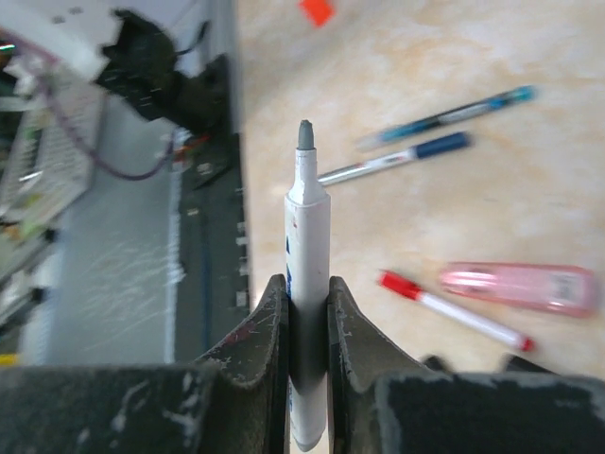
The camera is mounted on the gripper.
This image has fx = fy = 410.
What's the camera depth reading for the surface at column 454, row 212?
A. 280 mm B. 509 mm
A
what depth is the surface at column 425, row 129 at
A. 313 mm B. 734 mm C. 479 mm D. 1124 mm
A
I want to know how far the surface at column 389, row 173 is from the camera.
A. 327 mm B. 525 mm
A
Which one is deeper in the image, the surface at column 483, row 275 or the surface at column 293, row 101?
A. the surface at column 483, row 275 B. the surface at column 293, row 101
B
what depth is the surface at column 583, row 328 at
A. 467 mm B. 313 mm C. 140 mm D. 209 mm
D
How far off is the surface at column 380, row 282 from whoever took this picture?
A. 994 mm B. 288 mm C. 658 mm D. 435 mm
B
How distant is the surface at column 454, row 212 from the surface at column 483, row 275?
A. 32 mm B. 55 mm C. 11 mm D. 19 mm
B
